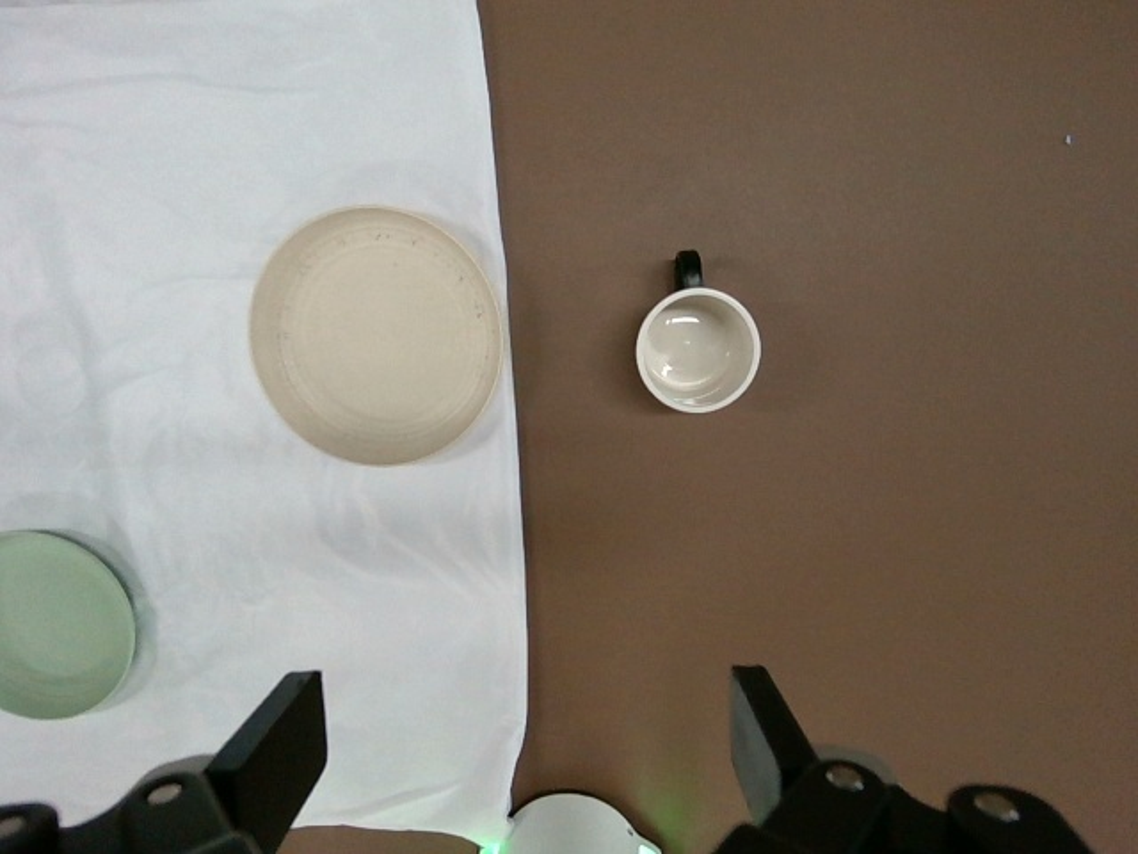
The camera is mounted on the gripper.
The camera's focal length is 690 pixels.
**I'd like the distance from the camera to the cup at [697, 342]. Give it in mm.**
That's 582 millimeters.

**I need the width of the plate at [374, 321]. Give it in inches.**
The plate at [374, 321]: about 8.5 inches.

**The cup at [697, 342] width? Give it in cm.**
Around 9.5 centimeters across.

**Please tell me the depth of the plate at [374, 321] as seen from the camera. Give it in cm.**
I'd say 58.8 centimeters.

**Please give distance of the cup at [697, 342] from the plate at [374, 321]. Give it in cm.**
Around 27.6 centimeters.

